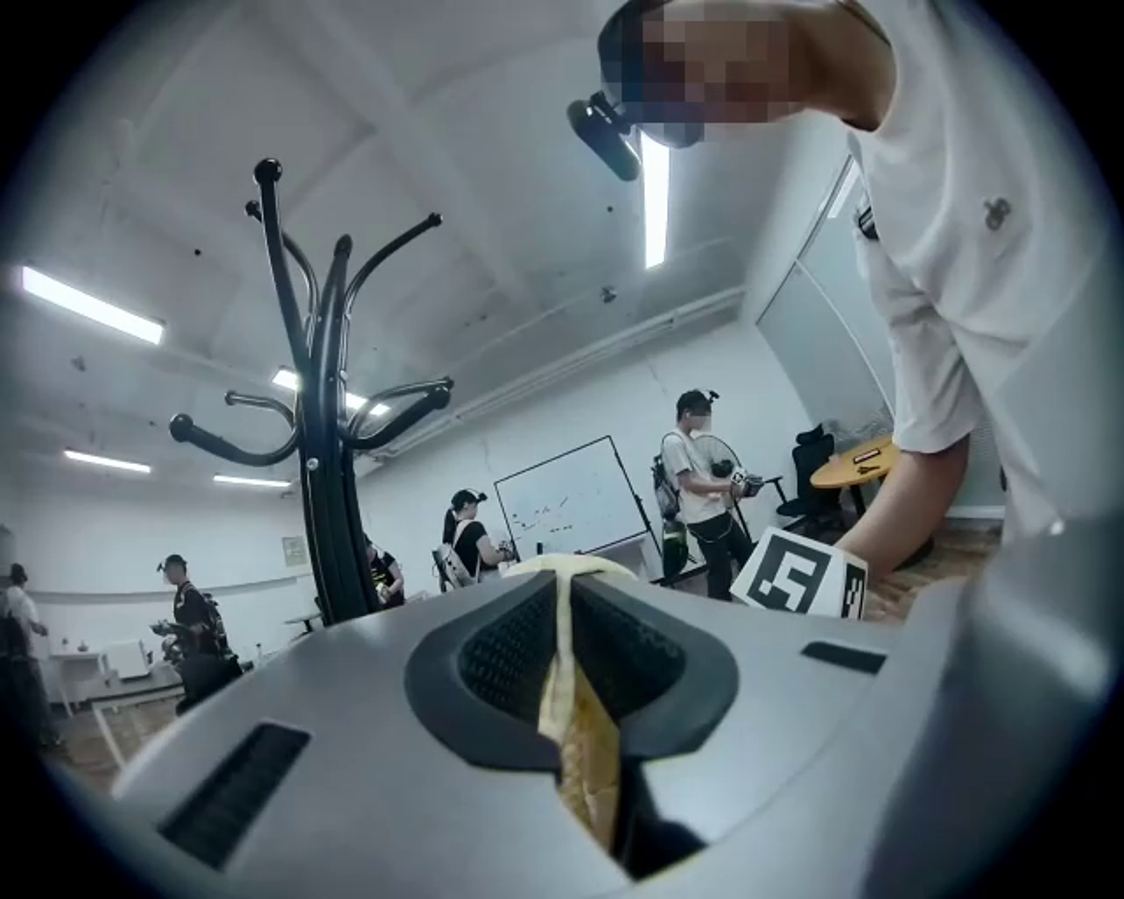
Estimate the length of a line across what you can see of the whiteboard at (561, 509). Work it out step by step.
Actual size ~ 116.6 cm
Edges: (509, 529), (627, 484)
Apparent size = sqrt((627 - 509)**2 + (529 - 484)**2) = 126 px
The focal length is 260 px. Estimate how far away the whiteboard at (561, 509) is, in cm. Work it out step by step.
Distance = focal length * actual size / apparent size = 260 * 116.6 / 126 = 240.6 cm
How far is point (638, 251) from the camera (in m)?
2.79
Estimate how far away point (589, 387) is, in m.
3.38
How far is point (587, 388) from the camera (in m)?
3.38
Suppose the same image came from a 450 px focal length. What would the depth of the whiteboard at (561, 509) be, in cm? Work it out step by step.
Distance = focal length * actual size / apparent size = 450 * 116.6 / 126 = 416.4 cm
